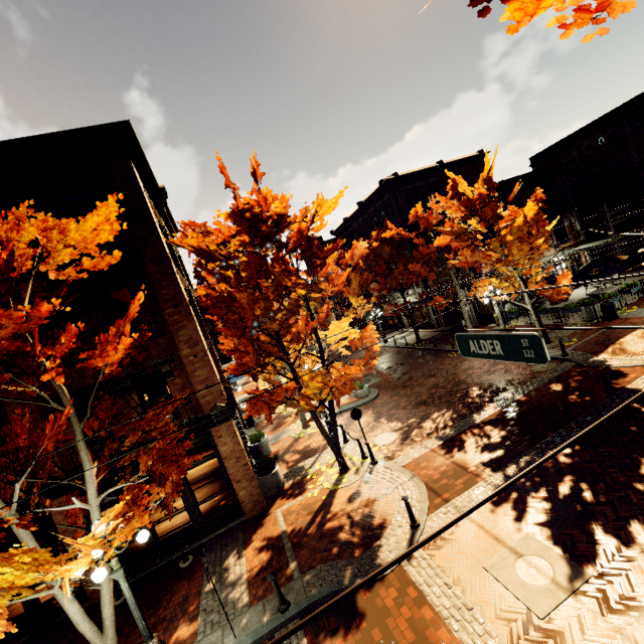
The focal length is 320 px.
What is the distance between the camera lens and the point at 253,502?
11.4 m

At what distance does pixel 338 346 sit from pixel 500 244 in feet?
34.4

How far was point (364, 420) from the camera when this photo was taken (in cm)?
1631

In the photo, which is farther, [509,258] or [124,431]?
[509,258]

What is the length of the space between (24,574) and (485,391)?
1556 cm

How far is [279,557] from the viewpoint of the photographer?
9055 mm

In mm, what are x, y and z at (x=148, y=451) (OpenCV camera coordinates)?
(-4121, 3070, 7645)

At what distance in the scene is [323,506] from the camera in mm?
10531

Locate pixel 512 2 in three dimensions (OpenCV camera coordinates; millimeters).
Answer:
(1553, -2603, 2623)

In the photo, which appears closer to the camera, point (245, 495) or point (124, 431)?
point (124, 431)

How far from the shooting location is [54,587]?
20.6 ft

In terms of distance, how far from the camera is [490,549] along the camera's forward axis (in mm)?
7145

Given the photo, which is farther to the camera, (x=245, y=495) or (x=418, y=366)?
(x=418, y=366)

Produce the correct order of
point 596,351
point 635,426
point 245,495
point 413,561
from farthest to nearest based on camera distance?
point 596,351
point 245,495
point 635,426
point 413,561

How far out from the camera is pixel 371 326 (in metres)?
12.1

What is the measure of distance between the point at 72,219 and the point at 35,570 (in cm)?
669

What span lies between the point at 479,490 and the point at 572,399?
18.3 ft

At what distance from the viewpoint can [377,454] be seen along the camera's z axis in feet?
41.7

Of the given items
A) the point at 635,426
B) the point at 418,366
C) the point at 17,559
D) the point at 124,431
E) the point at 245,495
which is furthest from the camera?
the point at 418,366

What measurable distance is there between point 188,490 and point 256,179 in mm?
10467

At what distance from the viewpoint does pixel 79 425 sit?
7.25 m

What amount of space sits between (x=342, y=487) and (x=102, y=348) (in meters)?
8.66

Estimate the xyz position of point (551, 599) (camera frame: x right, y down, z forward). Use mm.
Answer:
(4142, 4994, 5801)
